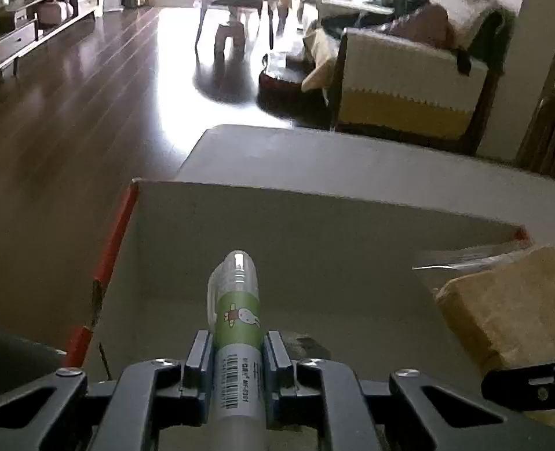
- What's the additional depth of point (x=142, y=53) compared with point (x=276, y=160) in feet? A rough figure will do.
= 8
- What's the additional depth of point (x=114, y=59) compared with point (x=442, y=145) in feet? A rough figure will do.
= 3
- What's the additional depth of point (x=45, y=82) compared with point (x=456, y=373) in feet? A rough figure will do.
= 7
- I'd like the distance from the camera to point (x=452, y=217). Answer in feet. A rough figure will do.
= 1
- how far between point (x=45, y=82) and point (x=442, y=145)
Answer in feet. A rough figure will do.
= 8
